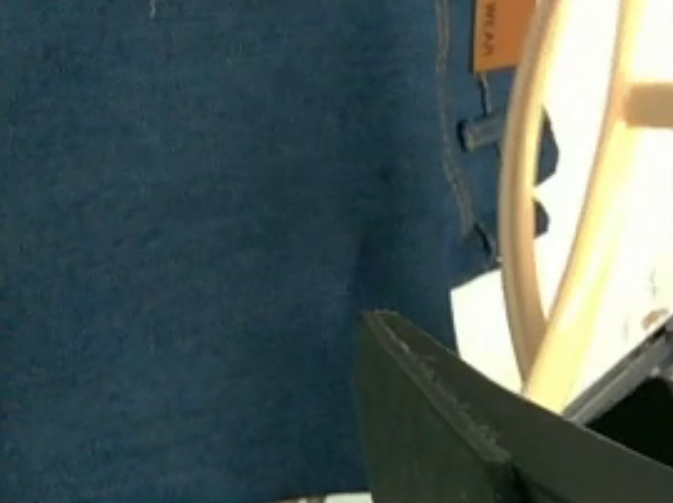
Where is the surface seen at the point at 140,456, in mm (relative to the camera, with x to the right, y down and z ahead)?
(-50, 52, 244)

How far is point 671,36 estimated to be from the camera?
0.683 metres

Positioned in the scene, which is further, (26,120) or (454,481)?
(26,120)

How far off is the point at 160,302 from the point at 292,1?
9.2cm

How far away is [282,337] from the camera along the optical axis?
10.64 inches

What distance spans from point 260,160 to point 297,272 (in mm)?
34

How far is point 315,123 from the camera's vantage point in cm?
27.6

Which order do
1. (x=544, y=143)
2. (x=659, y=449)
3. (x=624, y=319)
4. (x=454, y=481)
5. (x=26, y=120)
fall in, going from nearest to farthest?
(x=454, y=481)
(x=26, y=120)
(x=659, y=449)
(x=544, y=143)
(x=624, y=319)

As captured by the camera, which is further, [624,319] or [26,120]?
[624,319]

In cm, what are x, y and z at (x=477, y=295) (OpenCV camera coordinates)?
(6.3, 2.0, 46.5)

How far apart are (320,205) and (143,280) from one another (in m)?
0.062

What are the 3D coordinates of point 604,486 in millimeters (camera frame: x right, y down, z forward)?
(22, 19, 84)

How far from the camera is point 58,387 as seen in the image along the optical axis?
0.225m

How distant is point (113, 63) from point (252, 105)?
4.6cm

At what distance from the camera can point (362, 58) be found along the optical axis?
290 millimetres

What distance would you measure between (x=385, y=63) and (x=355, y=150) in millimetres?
31

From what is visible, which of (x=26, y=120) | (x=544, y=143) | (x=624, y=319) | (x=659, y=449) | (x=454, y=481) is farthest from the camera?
(x=624, y=319)

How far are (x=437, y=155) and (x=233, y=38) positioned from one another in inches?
3.54

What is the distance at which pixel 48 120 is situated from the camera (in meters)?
0.213

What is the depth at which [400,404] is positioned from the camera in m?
0.124

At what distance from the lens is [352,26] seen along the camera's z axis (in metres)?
0.287

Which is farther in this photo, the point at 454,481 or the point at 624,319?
the point at 624,319

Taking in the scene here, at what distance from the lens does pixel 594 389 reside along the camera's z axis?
0.603m
